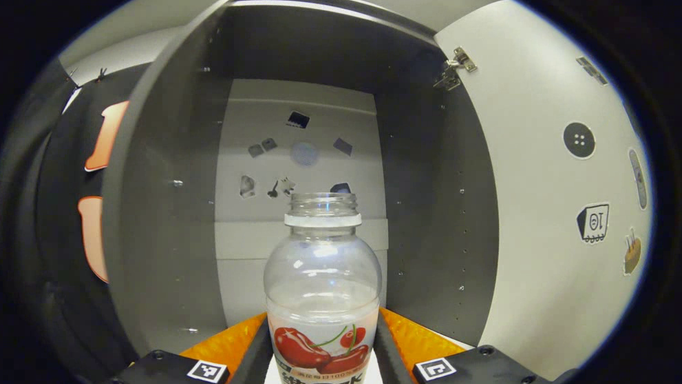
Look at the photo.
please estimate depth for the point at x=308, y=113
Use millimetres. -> ~512 millimetres
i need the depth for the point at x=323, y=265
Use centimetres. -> ~9.8 centimetres
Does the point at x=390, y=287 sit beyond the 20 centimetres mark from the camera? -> Yes
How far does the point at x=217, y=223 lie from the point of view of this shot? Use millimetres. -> ~371 millimetres
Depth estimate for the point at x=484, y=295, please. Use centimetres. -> ~23.5 centimetres
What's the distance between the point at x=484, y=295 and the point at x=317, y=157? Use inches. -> ~17.5 inches
